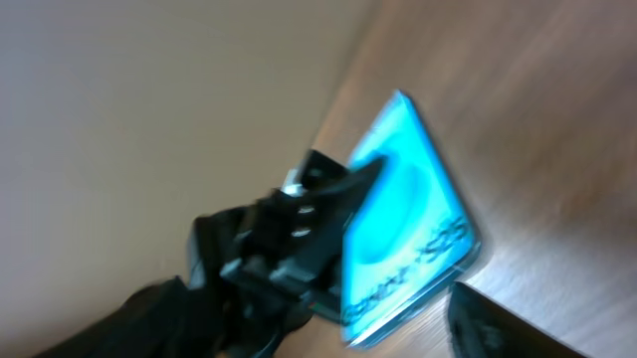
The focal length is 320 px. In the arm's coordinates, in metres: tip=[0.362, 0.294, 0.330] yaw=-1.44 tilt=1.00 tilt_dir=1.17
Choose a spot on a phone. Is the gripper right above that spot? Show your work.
Phone: at (412, 238)
Going straight down, the gripper lands at: (610, 219)
Offset right in the image ≈ -0.018 m
Offset up in the image ≈ 0.007 m (measured in the arm's xy plane; from this camera angle, the point appears below the landing spot)
Image right, in the arm's axes = (cos(yaw), sin(yaw)) = (cos(-1.44), sin(-1.44)) = (0.130, -0.991)
Image up, in the arm's axes = (-sin(yaw), cos(yaw)) = (0.991, 0.130)
Move = offset right * image right + offset up * image up = -0.018 * (0.130, -0.991) + 0.007 * (0.991, 0.130) = (0.005, 0.019) m
Target = tip + move = (0.362, 0.294) + (0.005, 0.019) = (0.367, 0.313) m
Length of the move = sqrt(0.005^2 + 0.019^2) = 0.01965 m
Lined up (within 0.02 m)? 0.01965 < 0.02, so yes
